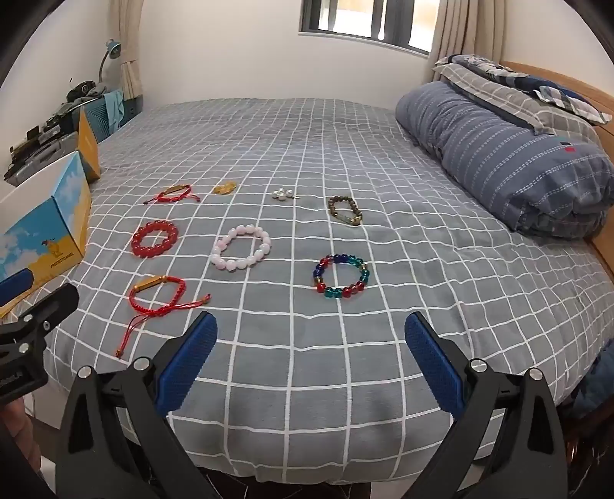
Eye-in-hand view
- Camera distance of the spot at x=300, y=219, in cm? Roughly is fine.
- The spot at x=300, y=219 sits about 33 cm away.
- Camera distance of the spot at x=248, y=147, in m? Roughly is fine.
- About 0.58 m.
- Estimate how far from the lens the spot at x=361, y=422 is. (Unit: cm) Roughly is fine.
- 14 cm, roughly.
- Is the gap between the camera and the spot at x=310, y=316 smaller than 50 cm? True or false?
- true
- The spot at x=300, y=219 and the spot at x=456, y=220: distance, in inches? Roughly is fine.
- It comes to 11 in.
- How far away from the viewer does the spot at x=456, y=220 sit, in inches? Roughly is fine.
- The spot at x=456, y=220 sits about 14 in away.
